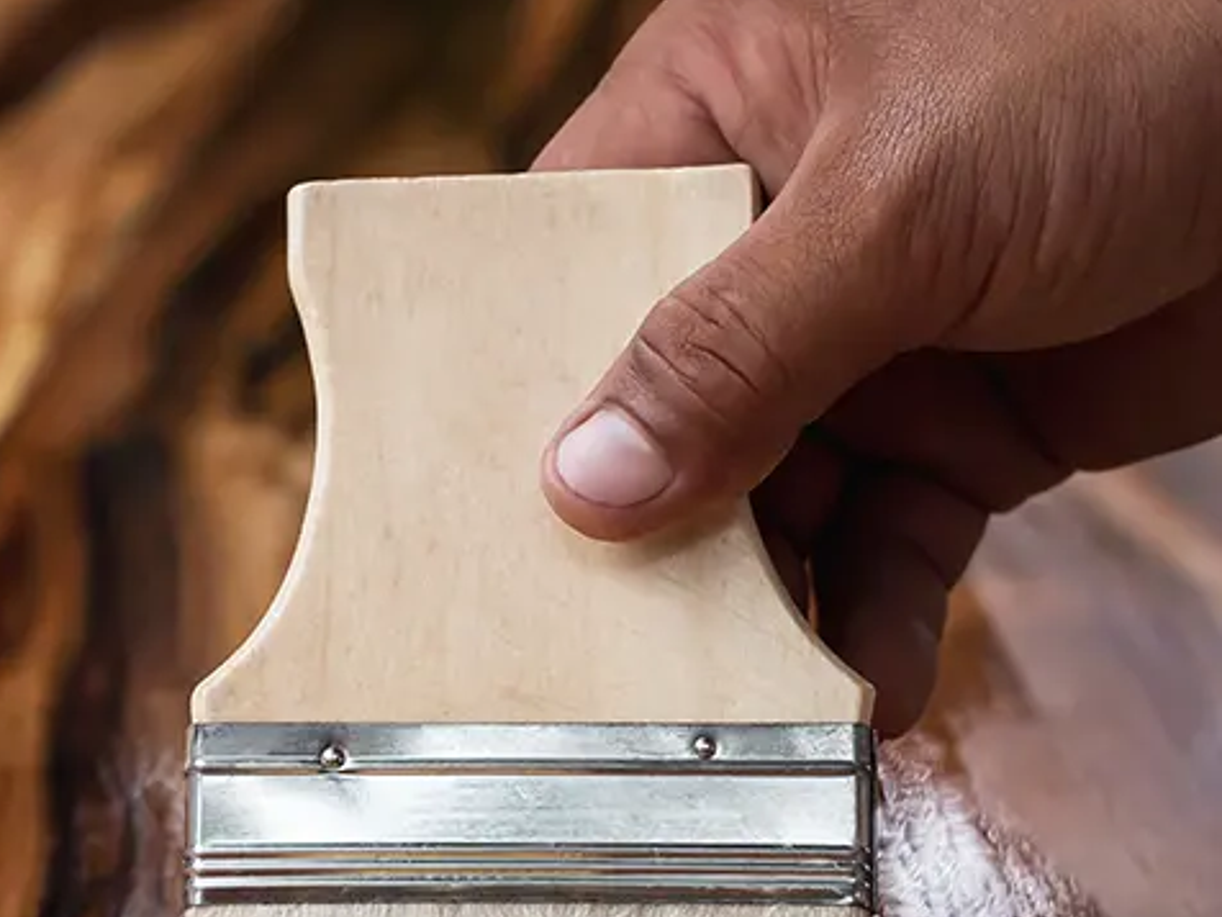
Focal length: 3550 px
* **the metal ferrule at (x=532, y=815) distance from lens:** 19.4 inches
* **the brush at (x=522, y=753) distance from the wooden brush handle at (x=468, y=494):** 1.6 inches
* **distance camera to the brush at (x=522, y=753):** 19.5 inches
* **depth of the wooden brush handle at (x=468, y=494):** 19.9 inches
